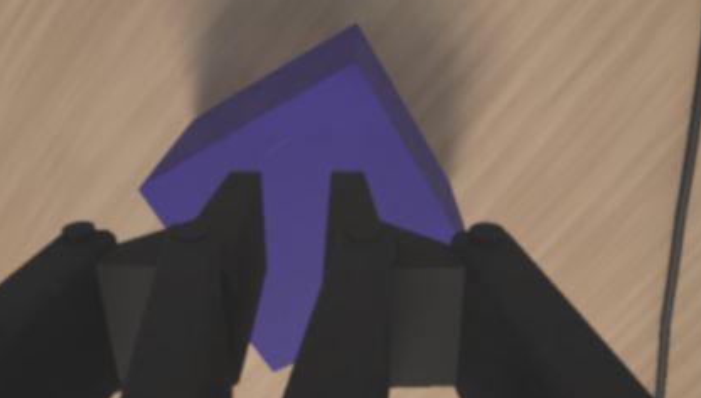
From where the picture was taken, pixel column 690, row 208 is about 22.0 centimetres away.
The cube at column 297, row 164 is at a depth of 15.4 centimetres.
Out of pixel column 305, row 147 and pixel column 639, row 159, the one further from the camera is pixel column 639, row 159.
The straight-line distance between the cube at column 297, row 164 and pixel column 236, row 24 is 6.6 centimetres.
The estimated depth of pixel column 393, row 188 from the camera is 15.6 centimetres.
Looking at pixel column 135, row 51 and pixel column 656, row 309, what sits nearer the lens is pixel column 135, row 51.
